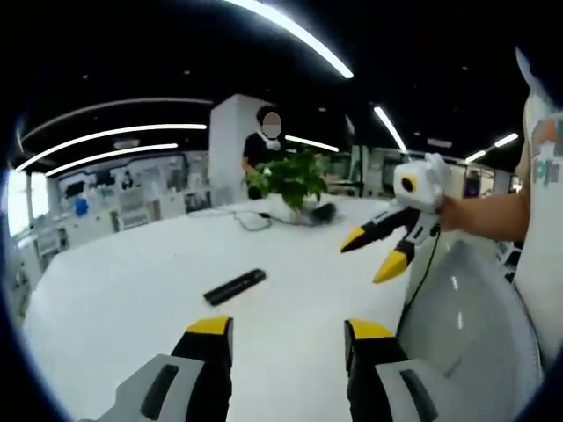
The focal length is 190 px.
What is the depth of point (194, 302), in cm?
31.4
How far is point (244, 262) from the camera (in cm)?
48.8
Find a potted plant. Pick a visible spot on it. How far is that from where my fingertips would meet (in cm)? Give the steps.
Where the fingertips would meet: pixel (286, 297), depth ~ 12.4 cm
Potted plant: pixel (292, 184), depth ~ 77.4 cm
Ahead = object depth - fingertip depth = 77.4 - 12.4 = 65.0 cm
Right of the fingertips ~ 1.3 cm
Down from the fingertips ~ -22.7 cm
Total distance = sqrt(ahead**2 + right**2 + down**2) = sqrt(65.0**2 + 1.3**2 + (-22.7)**2) = 68.9 cm
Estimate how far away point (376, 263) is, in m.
0.463
